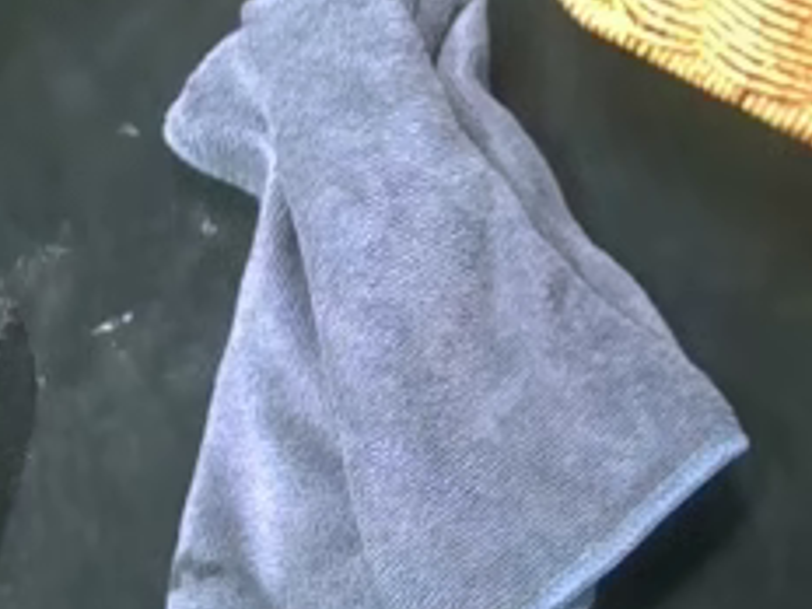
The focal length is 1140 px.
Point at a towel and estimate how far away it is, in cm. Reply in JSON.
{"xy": [421, 383], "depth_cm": 25.2}
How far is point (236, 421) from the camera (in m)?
0.272
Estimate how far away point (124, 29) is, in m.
0.329
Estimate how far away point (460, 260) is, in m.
0.260
